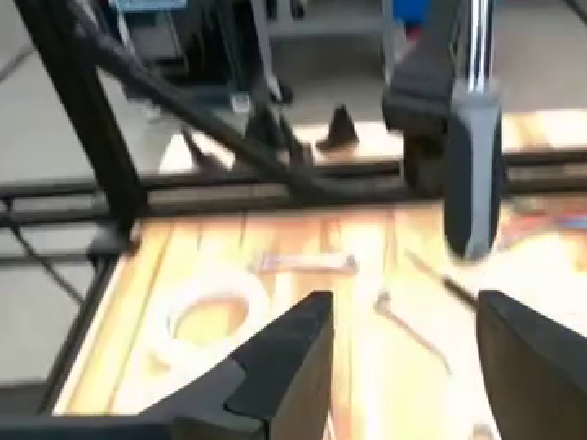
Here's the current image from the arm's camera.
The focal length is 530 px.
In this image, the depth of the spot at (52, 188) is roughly 72.0 cm.
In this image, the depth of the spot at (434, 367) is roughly 45.7 cm.
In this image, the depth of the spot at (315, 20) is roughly 247.8 cm.
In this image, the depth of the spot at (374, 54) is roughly 282.8 cm.
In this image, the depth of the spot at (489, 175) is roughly 21.6 cm.
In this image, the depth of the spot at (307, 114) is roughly 243.8 cm.
